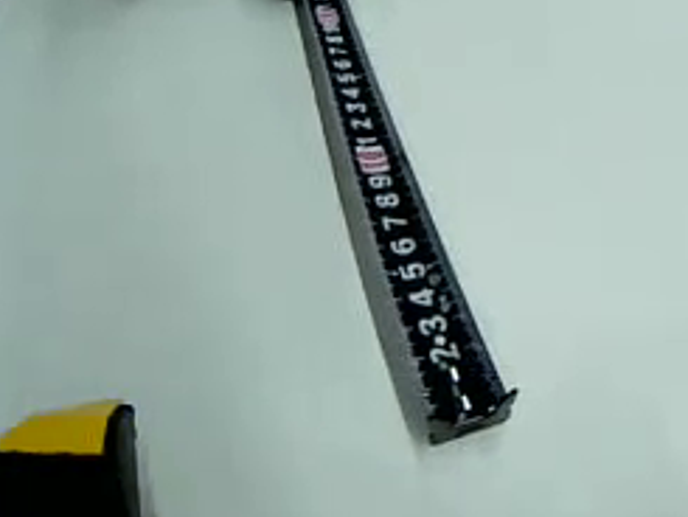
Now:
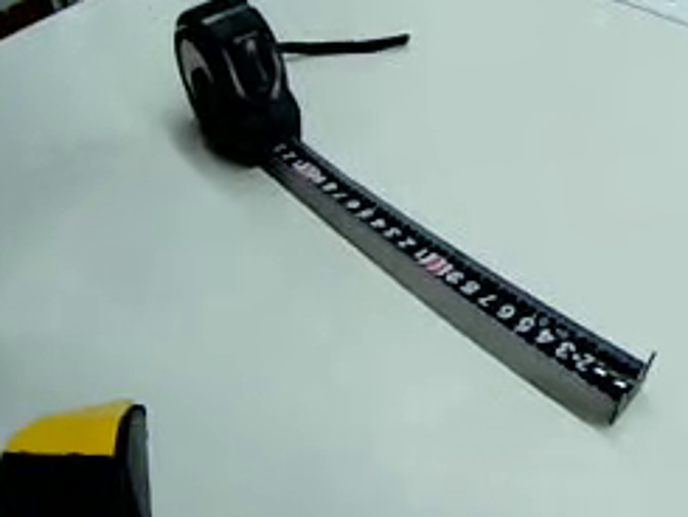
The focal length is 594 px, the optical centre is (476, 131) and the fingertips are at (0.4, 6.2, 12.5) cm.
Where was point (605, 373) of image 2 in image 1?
[458, 379]
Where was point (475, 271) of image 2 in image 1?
[406, 184]
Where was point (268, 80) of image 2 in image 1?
out of view
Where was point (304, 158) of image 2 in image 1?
[333, 4]
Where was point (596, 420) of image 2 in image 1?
[416, 431]
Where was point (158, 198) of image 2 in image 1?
[190, 5]
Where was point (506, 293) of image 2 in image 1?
[419, 225]
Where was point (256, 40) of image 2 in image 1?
out of view
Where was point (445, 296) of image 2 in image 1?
[355, 199]
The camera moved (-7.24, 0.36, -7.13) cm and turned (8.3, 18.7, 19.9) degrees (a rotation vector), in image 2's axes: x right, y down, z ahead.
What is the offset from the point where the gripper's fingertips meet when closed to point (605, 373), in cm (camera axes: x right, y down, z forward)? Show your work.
Match in image 1: (458, 379)
Lens distortion: noticeable, but triangulation still works here
With the camera's turn undone = (458, 379) rotated by (-8.3, -18.7, -19.9) degrees = (365, 525)
Disparity in x = 365 - 605 = -240 px
Pixels from centre = 365 - 476 = -111 px
Depth = (focal length * move right - pixels from centre * move ahead) / disparity = (594 * (-7.24) - (-111) * (-7.13)) / (-240) = (-4300.56 - 791.43) / (-240) = -5091.99 / (-240) = 21.2 cm
Right of the camera: about 5.0 cm
Down from the camera: about 9.3 cm
From the fingertips = (right, down, depth) - fingertips = (5.0, 9.3, 21.2) - (0.4, 6.2, 12.5) = (4.6, 3.1, 8.7) cm
If I closed now, would that point be between the fingertips? no
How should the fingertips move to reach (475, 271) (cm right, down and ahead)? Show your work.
Match in image 1: (406, 184)
Lens distortion: small
With the camera's turn undone = (406, 184) rotated by (-8.3, -18.7, -19.9) degrees = (235, 341)
Disparity in x = 235 - 475 = -240 px
Pixels from centre = 235 - 476 = -241 px
Depth = (focal length * move right - pixels from centre * move ahead) / disparity = (594 * (-7.24) - (-241) * (-7.13)) / (-240) = (-4300.56 - 1718.33) / (-240) = -6018.89 / (-240) = 25.1 cm
Right of the camera = (x - centre x) * depth / focal length = (475 - 476) * 25.1 / 594 = 0.0 cm
Down from the camera = (y - centre y) * depth / focal length = (271 - 131) * 25.1 / 594 = 5.9 cm
From the fingertips = (right, down, depth) - fingertips = (0.0, 5.9, 25.1) - (0.4, 6.2, 12.5) = (-0.4, -0.3, 12.6) cm
If I closed now, would that point be between the fingertips? no
